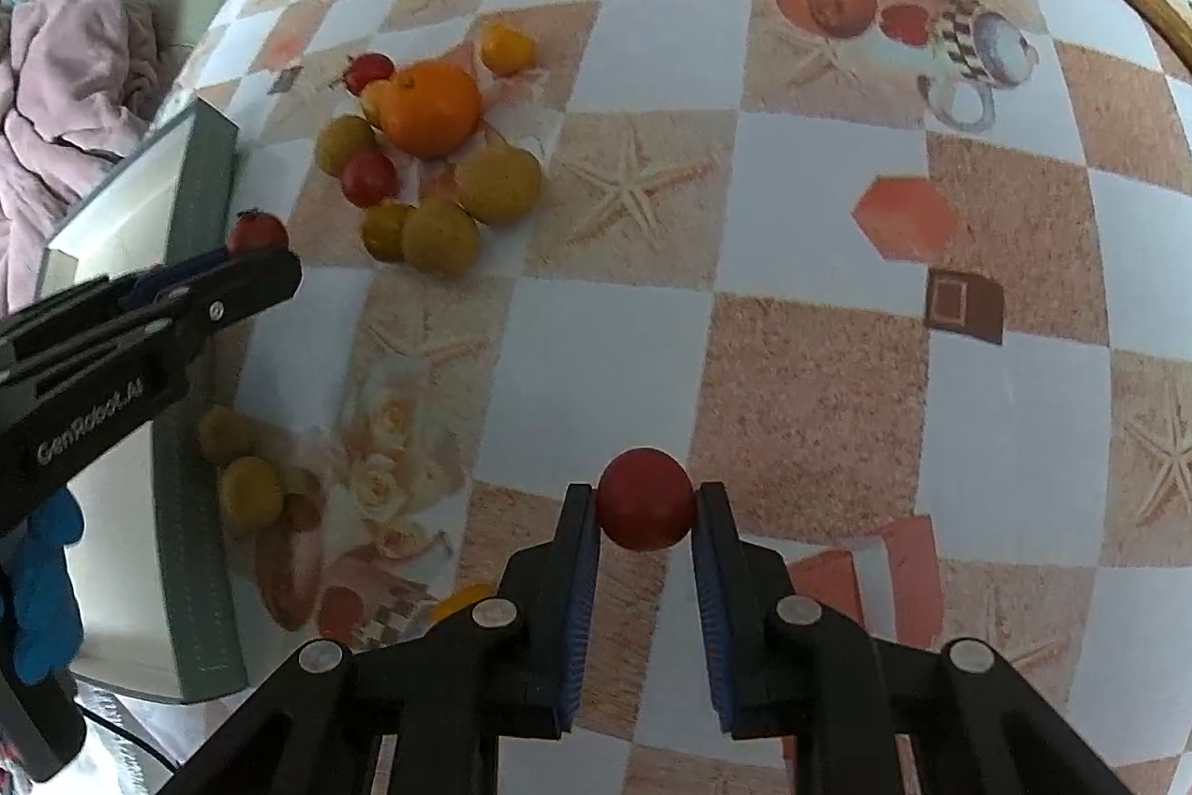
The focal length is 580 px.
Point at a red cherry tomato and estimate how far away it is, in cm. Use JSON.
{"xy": [643, 502], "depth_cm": 11.0}
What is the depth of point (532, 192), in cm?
17.5
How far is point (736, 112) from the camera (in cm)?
18.0
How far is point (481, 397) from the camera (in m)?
0.17
